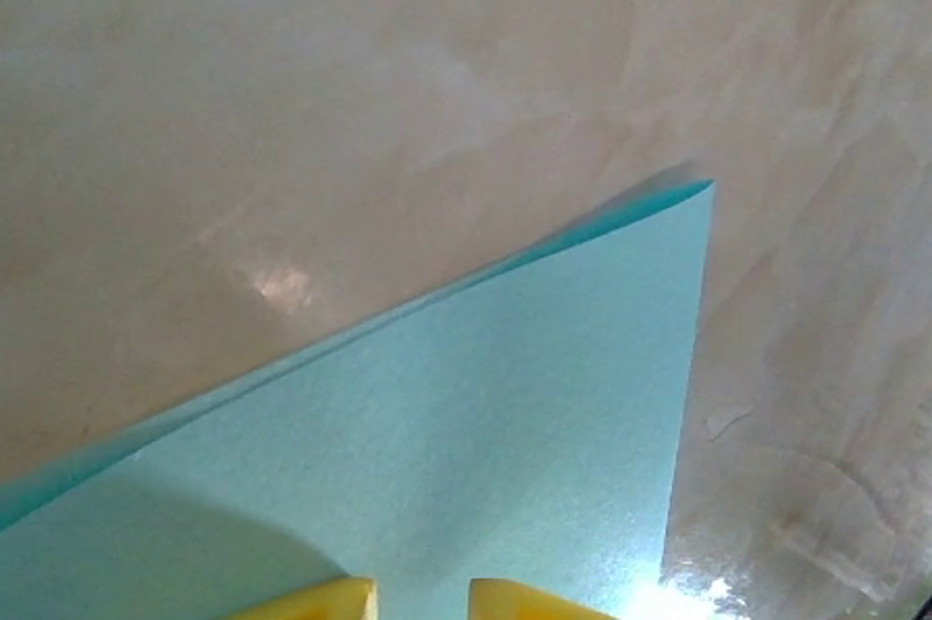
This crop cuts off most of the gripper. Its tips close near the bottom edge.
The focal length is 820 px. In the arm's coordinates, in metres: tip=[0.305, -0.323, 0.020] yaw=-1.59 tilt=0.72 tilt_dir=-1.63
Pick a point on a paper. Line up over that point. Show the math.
Paper: pixel (489, 435)
Going straight down, the gripper lands at: (396, 597)
Offset right in the picture ≈ 0.014 m
Offset up in the picture ≈ 0.017 m
Picture right, in the arm's axes = (cos(yaw), sin(yaw)) = (cos(-1.59), sin(-1.59)) = (-0.019, -1.000)
Picture up, in the arm's axes = (-sin(yaw), cos(yaw)) = (1.000, -0.019)
Move = offset right × picture right + offset up × picture up = 0.014 × (-0.019, -1.000) + 0.017 × (1.000, -0.019) = (0.017, -0.014) m
Target = tip + move = (0.305, -0.323) + (0.017, -0.014) = (0.322, -0.337) m
Distance to move = √(0.017² + (-0.014)²) = 0.022 m
Lined up to begin with (within 0.02 m)? 0.022 ≥ 0.02, so no
